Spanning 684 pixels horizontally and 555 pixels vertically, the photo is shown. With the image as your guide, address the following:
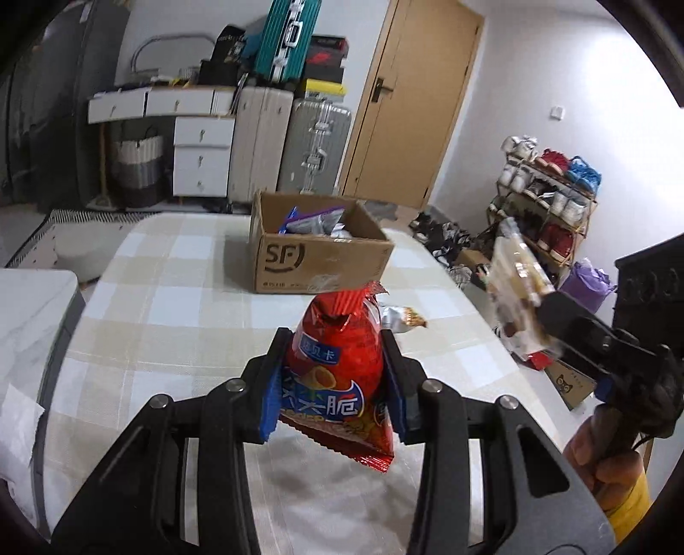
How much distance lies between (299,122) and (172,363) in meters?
1.682

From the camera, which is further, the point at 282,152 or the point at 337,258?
the point at 282,152

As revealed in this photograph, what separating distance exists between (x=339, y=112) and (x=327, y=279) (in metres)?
1.565

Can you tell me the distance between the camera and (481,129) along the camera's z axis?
226.4 centimetres

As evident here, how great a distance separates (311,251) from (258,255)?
0.248ft

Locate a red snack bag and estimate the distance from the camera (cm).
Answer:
[338, 363], 8.9 cm

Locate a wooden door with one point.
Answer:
(411, 98)

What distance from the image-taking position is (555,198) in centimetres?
130.3

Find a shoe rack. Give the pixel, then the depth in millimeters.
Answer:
(552, 205), 1331 millimeters

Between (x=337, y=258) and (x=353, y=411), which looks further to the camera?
(x=337, y=258)

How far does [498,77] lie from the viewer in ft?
6.091

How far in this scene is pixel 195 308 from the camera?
13.00 inches

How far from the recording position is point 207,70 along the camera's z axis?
3.900ft

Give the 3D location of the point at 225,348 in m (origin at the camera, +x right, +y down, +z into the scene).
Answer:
(-0.138, 0.099, 0.295)

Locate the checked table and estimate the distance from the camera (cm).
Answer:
[171, 299], 32.7 cm

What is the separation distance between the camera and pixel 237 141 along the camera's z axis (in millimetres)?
1493

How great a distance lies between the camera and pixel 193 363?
0.263m

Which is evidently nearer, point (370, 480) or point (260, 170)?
point (370, 480)

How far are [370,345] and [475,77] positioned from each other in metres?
3.457

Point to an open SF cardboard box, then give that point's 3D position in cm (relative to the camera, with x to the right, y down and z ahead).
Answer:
(316, 252), at (-2.8, -2.4, 38.3)

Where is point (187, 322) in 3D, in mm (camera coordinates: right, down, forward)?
(-200, 72, 308)

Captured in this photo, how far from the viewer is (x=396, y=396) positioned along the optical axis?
80mm
